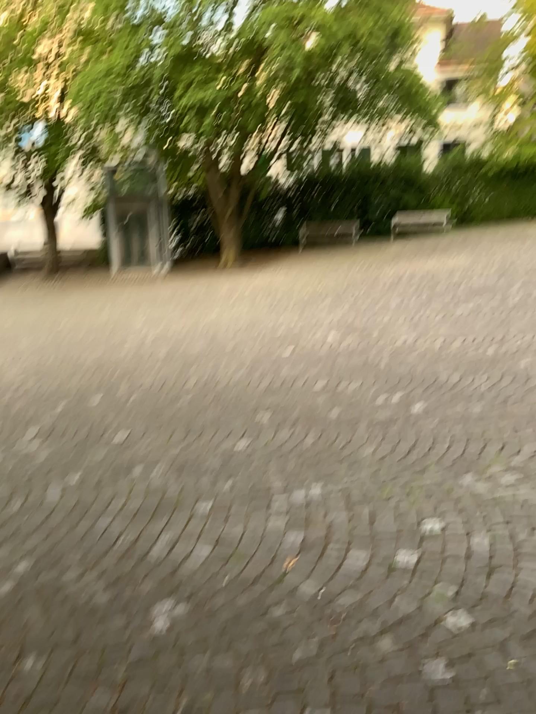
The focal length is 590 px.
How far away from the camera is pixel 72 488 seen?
3.73 meters

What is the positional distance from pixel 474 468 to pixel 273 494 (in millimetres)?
1186

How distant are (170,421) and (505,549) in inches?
113

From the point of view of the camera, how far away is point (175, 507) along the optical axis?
11.0ft

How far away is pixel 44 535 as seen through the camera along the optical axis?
10.5 ft

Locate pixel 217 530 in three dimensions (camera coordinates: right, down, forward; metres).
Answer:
(-0.27, 0.91, 3.08)

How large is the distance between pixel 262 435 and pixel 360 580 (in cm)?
187

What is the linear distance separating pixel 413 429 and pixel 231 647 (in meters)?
2.30

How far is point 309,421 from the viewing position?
14.9 feet

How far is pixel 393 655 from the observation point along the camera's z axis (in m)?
2.15

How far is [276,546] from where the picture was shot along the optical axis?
288 centimetres

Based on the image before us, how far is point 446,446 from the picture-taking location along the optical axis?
3838mm

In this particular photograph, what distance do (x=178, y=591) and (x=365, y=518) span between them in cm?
101

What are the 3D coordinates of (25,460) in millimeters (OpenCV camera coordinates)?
(-1758, 759, 4285)

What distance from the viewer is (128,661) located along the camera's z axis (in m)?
2.26

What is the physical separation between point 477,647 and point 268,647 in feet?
2.52

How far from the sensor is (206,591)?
8.55 ft

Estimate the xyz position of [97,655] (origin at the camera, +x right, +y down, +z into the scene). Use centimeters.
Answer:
(-66, 116, 230)
